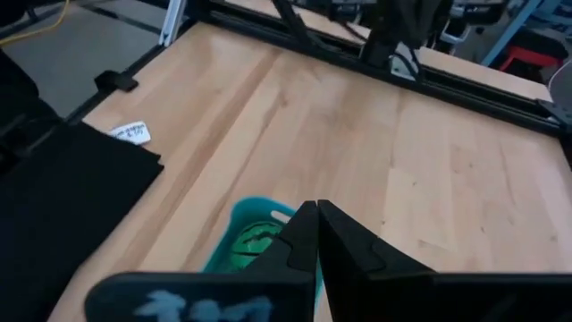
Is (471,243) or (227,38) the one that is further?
(227,38)

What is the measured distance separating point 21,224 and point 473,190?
54.4 centimetres

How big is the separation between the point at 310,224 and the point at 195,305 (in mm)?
49

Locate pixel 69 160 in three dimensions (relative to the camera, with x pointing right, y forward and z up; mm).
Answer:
(-249, 328, 2)

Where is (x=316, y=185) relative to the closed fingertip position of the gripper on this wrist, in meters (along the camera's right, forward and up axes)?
(0.028, 0.271, -0.012)

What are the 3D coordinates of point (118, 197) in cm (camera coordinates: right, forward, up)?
(-18.6, 31.7, -3.8)

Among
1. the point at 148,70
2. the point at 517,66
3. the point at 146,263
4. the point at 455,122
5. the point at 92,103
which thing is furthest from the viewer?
the point at 517,66

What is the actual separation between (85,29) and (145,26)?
1.211 ft

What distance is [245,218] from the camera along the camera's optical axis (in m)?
0.291

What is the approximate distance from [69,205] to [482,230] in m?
0.490

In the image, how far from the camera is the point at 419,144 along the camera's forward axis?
1.498 ft

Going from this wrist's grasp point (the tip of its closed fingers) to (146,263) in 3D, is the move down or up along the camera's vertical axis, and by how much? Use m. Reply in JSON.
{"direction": "down", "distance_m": 0.083}

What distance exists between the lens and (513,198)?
1.371 feet

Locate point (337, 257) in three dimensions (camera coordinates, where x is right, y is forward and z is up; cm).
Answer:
(1.3, 7.5, -2.5)

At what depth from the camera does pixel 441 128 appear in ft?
1.605

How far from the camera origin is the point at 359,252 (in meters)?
0.065

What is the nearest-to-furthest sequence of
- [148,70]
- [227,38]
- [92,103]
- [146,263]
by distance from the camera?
[146,263], [92,103], [148,70], [227,38]

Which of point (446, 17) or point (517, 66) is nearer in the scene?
point (446, 17)

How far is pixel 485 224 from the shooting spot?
0.382 meters

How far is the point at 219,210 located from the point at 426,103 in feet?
1.366

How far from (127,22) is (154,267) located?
7.492 ft

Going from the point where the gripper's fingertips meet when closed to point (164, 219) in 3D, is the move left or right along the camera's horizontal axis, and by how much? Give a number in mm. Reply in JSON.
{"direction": "left", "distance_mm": 147}

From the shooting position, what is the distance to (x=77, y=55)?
1.740 meters

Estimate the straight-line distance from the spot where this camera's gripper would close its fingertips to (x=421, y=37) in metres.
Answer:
0.252

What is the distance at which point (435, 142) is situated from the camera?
1.526 feet

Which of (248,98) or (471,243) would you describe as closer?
(471,243)

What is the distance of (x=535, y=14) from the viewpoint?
2.186 m
